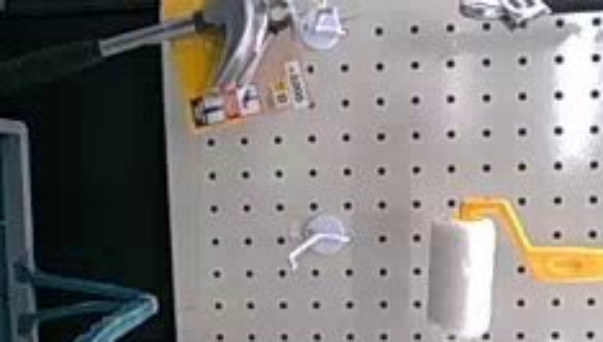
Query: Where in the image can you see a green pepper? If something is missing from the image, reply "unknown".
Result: unknown
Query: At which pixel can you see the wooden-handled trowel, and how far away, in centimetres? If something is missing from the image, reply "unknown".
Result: unknown
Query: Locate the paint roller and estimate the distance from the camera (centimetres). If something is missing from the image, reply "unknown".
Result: [460, 276], 41.2 centimetres
